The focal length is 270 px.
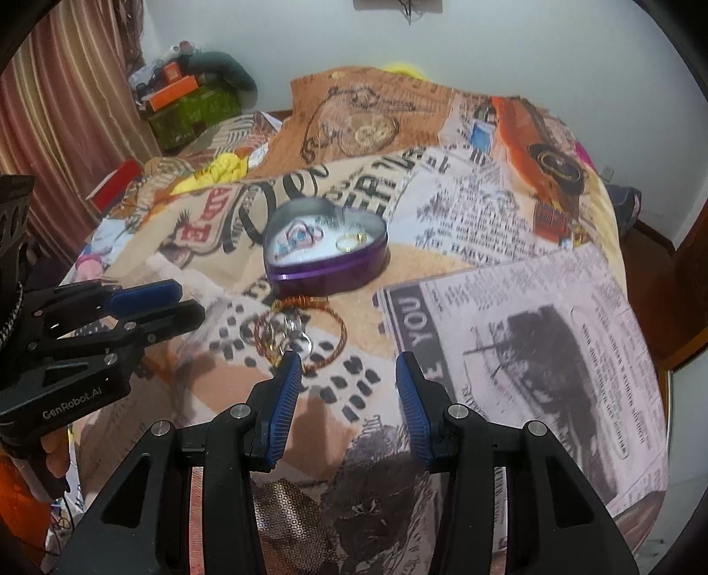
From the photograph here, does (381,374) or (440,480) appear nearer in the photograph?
(440,480)

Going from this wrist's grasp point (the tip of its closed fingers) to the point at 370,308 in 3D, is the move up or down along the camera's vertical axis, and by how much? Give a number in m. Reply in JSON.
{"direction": "up", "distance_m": 0.025}

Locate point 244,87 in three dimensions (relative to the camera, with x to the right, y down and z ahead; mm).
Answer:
(-624, -1265, 1252)

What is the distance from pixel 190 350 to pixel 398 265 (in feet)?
0.569

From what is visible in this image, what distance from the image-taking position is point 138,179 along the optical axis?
748mm

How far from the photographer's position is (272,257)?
0.194 metres

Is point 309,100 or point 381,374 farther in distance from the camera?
point 309,100

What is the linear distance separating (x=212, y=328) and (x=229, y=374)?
0.046m

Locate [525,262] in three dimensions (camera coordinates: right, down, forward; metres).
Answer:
(0.164, -0.027, 0.210)

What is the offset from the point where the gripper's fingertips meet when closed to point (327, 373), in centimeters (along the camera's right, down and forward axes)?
(-1.2, 1.2, 3.0)

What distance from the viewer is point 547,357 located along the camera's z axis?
0.150m

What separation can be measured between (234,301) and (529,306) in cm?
23.5

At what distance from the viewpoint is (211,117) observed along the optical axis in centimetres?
121.4

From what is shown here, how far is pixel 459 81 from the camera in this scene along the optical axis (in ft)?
3.057

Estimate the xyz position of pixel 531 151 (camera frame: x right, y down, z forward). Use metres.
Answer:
(0.409, -0.310, 0.438)

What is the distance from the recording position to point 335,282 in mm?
197

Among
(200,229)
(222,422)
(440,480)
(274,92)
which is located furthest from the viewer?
(274,92)

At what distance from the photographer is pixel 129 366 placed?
8.8cm

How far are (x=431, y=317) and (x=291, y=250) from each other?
0.377 ft

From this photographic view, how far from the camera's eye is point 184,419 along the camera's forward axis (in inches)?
5.04

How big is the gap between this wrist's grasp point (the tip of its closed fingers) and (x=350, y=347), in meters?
0.045

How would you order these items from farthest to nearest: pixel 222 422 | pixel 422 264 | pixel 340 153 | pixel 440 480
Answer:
pixel 340 153 > pixel 422 264 > pixel 440 480 > pixel 222 422

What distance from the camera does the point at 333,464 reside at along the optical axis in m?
0.117

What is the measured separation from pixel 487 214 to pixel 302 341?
0.215 m

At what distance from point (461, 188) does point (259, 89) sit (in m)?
1.660

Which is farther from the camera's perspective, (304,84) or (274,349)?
(304,84)

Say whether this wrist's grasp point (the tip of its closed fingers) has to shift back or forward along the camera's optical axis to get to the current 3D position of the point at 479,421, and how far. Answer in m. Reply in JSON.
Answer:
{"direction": "back", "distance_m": 0.061}
